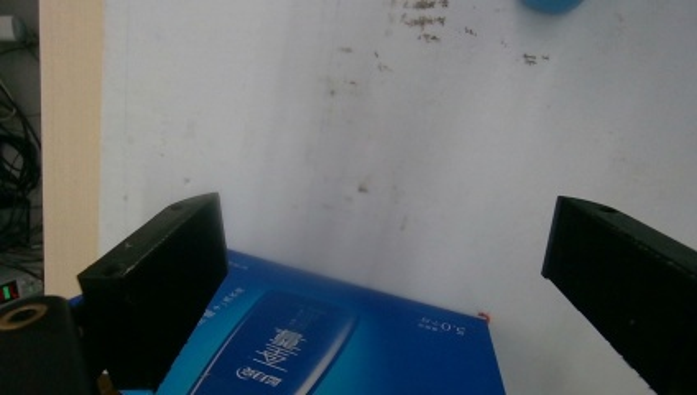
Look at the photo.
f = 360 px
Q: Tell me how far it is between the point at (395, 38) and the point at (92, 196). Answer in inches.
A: 12.9 inches
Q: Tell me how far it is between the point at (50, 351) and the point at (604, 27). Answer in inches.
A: 11.6 inches
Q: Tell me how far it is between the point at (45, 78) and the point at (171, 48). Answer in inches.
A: 6.2 inches
